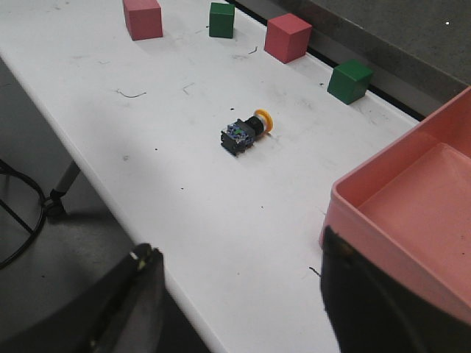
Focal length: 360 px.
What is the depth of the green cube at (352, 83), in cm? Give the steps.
Real size ≈ 6.6 cm
Edges: (333, 71), (365, 91)
Size in pixels = sqrt((365 - 333)^2 + (91 - 71)^2) = 38 px
Distance = focal length * real size / size in pixels = 360 * 6.6 / 38 = 62.5 cm
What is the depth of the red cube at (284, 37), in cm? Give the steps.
Real size ≈ 8.0 cm
Edges: (266, 33), (307, 43)
Size in pixels = sqrt((307 - 266)^2 + (43 - 33)^2) = 42 px
Distance = focal length * real size / size in pixels = 360 * 8.0 / 42 = 68.6 cm
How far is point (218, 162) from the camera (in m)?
0.518
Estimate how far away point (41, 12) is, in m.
0.746
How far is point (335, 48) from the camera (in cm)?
67.3
